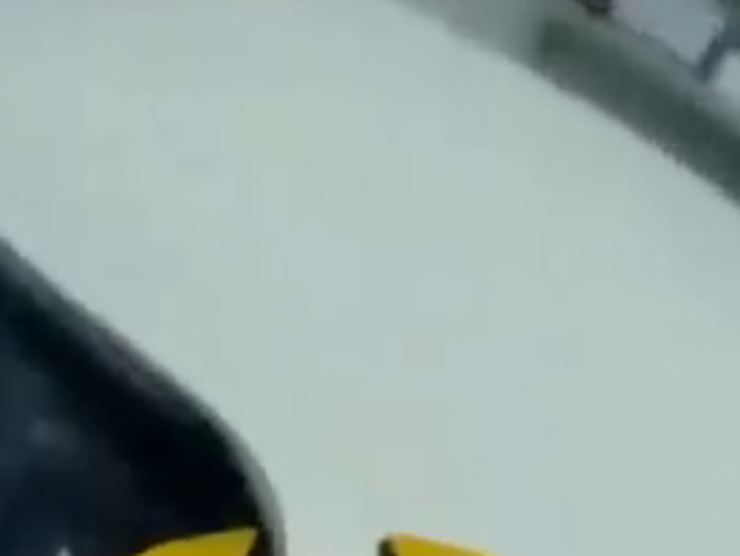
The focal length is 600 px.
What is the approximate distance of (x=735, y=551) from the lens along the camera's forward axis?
303mm

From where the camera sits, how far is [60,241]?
0.969ft

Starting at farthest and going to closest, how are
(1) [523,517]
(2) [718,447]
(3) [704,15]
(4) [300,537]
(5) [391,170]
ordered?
(3) [704,15] → (5) [391,170] → (2) [718,447] → (1) [523,517] → (4) [300,537]

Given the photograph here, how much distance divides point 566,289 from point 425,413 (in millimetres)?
185

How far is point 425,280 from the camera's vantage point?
15.01 inches

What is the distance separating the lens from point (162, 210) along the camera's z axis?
0.34m

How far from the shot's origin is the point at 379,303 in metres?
0.35

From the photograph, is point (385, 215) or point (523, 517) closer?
point (523, 517)

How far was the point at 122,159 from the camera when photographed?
0.36 m

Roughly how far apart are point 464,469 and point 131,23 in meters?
0.50

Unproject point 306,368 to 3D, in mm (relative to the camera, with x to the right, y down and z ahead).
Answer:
(-31, 46, 298)

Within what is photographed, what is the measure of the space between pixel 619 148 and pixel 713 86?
4.854 feet

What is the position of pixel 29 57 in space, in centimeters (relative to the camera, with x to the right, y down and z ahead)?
(-27.9, -18.4, 41.5)

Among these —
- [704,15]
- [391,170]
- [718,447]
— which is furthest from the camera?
[704,15]

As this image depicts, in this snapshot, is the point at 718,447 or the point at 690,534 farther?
the point at 718,447

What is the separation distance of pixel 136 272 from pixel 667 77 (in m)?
1.92

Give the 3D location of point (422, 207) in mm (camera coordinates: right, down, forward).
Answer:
(39, -52, 441)

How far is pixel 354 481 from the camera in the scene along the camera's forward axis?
10.30 inches

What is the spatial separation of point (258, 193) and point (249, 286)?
0.09 m

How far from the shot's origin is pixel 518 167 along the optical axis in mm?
550

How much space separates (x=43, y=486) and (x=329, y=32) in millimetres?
590

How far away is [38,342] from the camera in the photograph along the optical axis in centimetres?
23.5
